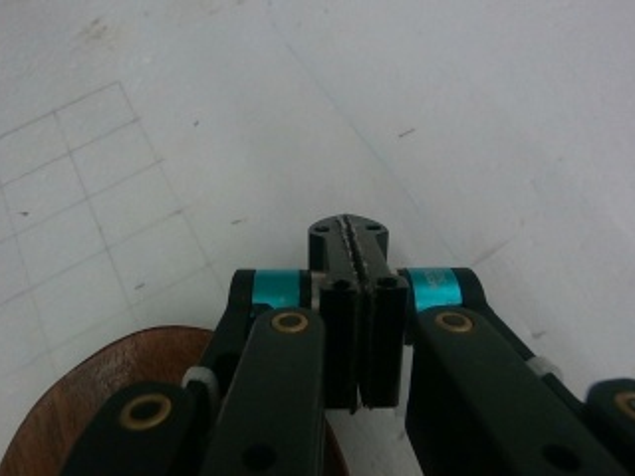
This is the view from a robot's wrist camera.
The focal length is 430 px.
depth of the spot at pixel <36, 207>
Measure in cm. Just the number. 12.6
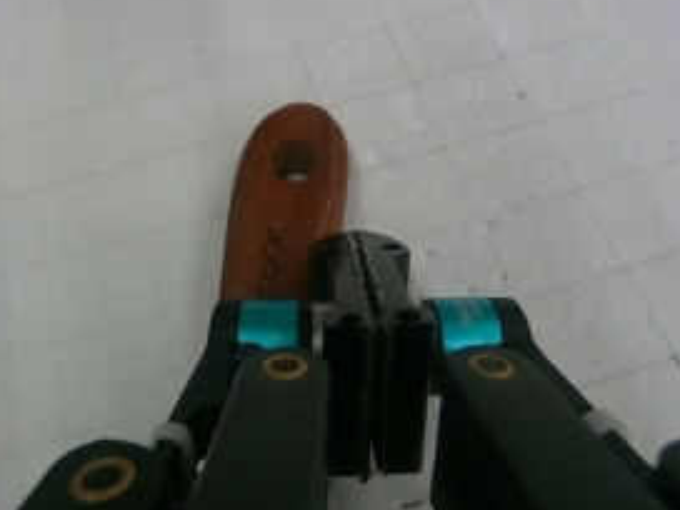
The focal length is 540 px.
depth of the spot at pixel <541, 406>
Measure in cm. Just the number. 6.3
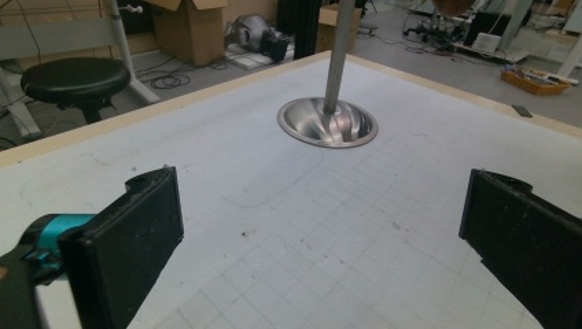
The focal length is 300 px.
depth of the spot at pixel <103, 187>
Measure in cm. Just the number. 30.3
